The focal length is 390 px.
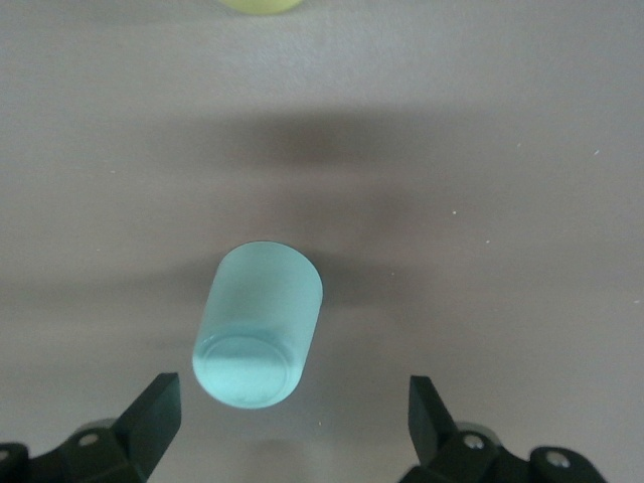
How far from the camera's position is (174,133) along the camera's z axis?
0.767 ft

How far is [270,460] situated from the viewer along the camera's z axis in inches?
13.39

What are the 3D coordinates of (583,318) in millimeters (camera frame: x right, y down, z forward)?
(190, 55, 283)

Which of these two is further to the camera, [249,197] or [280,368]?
[249,197]

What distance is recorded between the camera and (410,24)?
8.33 inches

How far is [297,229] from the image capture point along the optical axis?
0.845 feet

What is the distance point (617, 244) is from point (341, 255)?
0.612 feet

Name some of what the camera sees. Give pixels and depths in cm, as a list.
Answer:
- mint cup [259, 318]: 19.6 cm

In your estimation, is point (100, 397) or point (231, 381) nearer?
point (231, 381)

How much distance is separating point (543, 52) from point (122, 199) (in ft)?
0.878

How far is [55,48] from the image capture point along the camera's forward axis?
21.6 cm

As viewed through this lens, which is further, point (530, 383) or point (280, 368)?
point (530, 383)

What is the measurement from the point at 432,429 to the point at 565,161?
0.658 feet

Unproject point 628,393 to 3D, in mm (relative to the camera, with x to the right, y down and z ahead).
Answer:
(244, 121, 310)

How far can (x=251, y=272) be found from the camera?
0.769ft

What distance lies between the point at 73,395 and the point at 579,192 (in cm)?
40.3

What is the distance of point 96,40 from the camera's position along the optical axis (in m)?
0.215

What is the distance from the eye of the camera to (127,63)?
8.63 inches
